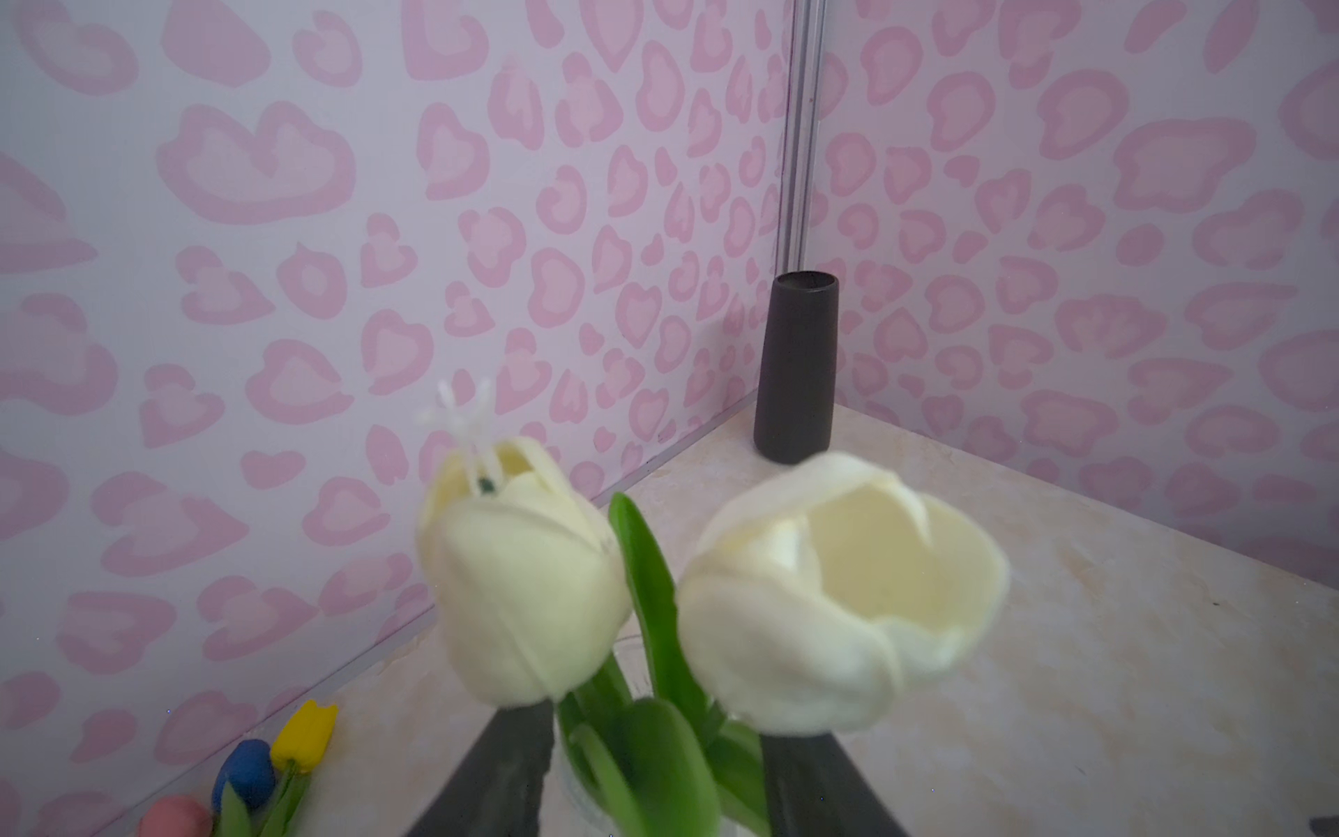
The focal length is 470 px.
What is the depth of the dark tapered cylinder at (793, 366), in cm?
54.5
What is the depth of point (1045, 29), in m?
0.46
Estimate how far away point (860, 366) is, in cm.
73.4
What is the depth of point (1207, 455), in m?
0.49
